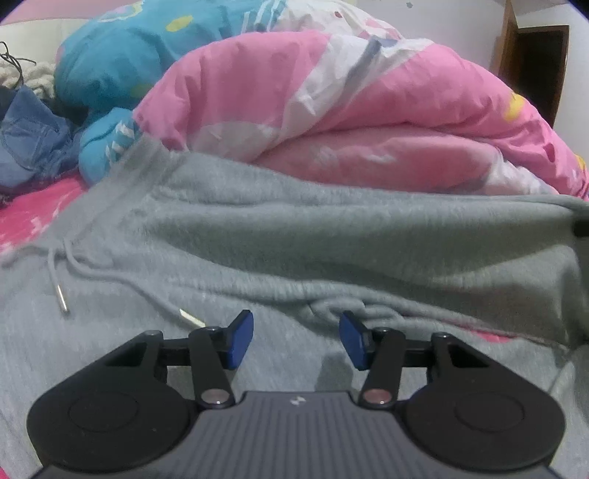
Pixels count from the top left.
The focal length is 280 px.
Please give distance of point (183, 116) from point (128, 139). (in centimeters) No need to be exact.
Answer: 8 centimeters or so.
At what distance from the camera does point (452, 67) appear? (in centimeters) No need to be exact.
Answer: Somewhere near 29 centimeters.
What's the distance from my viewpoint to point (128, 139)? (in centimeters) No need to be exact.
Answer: The camera is 30 centimeters from point (128, 139).
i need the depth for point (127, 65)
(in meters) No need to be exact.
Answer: Somewhere near 0.34 meters.
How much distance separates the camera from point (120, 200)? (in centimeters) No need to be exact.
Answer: About 24 centimeters.
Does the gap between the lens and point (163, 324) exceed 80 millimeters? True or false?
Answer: true
